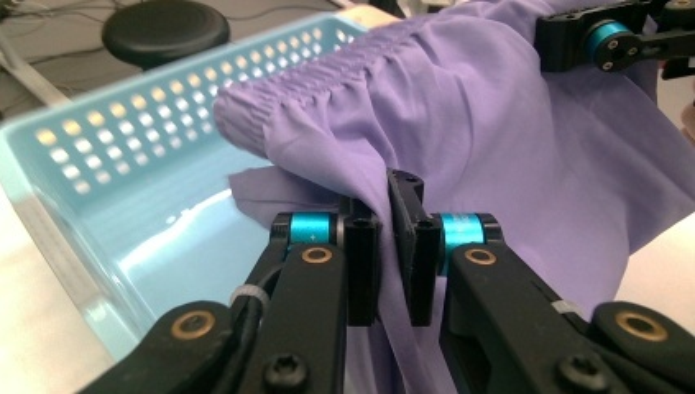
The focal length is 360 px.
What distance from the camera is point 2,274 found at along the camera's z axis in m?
0.237

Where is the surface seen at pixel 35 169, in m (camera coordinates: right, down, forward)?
(-0.195, -0.017, 0.221)

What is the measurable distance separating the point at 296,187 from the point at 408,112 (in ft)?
0.155

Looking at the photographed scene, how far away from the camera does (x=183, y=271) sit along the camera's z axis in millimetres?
253

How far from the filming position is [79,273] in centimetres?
15.8

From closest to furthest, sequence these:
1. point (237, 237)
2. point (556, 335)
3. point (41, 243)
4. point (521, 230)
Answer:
point (556, 335) < point (521, 230) < point (41, 243) < point (237, 237)

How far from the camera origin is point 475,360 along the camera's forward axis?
6.8 cm

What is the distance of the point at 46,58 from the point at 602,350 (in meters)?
2.011

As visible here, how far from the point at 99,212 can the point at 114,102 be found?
0.090 m

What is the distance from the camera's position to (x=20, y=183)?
0.610 ft

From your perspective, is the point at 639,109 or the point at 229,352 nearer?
the point at 229,352

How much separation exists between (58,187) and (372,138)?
0.805 feet

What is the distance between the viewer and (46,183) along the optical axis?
226 mm

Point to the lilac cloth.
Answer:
[492, 140]

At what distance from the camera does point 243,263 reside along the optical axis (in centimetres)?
26.1

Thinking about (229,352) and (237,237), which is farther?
(237,237)

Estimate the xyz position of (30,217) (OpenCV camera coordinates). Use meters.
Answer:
(-0.156, 0.010, 0.174)

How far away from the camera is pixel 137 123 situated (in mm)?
264
